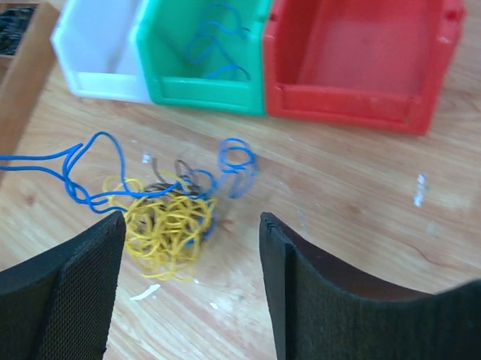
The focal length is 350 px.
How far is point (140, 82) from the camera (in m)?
0.344
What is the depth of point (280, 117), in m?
0.290
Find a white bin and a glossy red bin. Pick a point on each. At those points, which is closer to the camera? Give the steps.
White bin: pixel (94, 36), depth ≈ 40.9 cm
Glossy red bin: pixel (362, 36), depth ≈ 30.7 cm
Comparison: 30.7 < 40.9
Closer to the camera: glossy red bin
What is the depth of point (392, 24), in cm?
29.8
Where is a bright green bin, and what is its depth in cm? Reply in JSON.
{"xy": [189, 3], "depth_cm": 35.6}
